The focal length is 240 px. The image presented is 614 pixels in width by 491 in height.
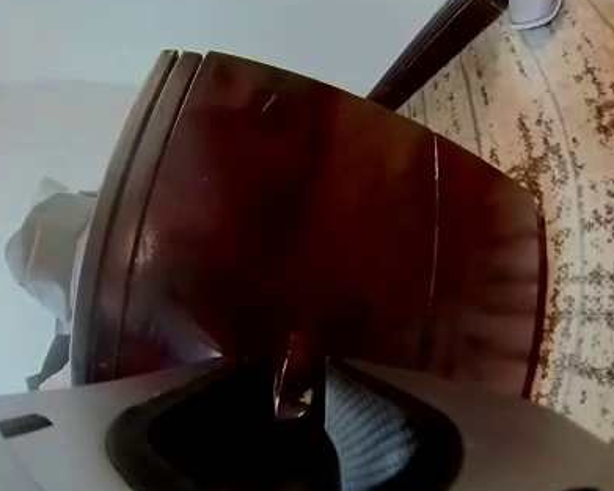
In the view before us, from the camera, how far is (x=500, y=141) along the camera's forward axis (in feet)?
1.111

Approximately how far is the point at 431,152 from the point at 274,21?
22.84 inches

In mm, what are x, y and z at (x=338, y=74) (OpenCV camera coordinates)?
(99, -494, 599)

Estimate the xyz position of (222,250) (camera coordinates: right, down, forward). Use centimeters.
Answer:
(-4.4, 0.3, 11.9)

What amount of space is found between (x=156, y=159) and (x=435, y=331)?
0.213 metres

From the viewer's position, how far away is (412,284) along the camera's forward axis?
0.154 meters

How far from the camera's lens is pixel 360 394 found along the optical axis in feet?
0.257

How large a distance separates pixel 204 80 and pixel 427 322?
0.218 metres

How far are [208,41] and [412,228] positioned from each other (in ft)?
2.455

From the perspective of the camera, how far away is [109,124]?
0.615 metres

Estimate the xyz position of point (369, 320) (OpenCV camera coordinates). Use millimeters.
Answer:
(39, 46, 142)

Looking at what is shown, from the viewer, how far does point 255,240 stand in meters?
0.124

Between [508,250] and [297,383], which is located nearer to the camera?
[297,383]

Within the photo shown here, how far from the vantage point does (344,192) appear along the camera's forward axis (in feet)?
0.469

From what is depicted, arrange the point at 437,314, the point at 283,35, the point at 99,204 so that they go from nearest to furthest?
1. the point at 99,204
2. the point at 437,314
3. the point at 283,35

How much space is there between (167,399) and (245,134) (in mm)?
131

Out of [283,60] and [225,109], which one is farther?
[283,60]

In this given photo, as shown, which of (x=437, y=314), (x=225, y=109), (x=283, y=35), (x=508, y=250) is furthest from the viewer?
(x=283, y=35)

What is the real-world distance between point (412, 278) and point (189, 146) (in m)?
0.160

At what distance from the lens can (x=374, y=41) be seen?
471 mm

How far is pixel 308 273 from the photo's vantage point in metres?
0.132

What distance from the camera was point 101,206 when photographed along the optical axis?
0.328 feet

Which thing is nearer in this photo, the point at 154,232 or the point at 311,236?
the point at 154,232
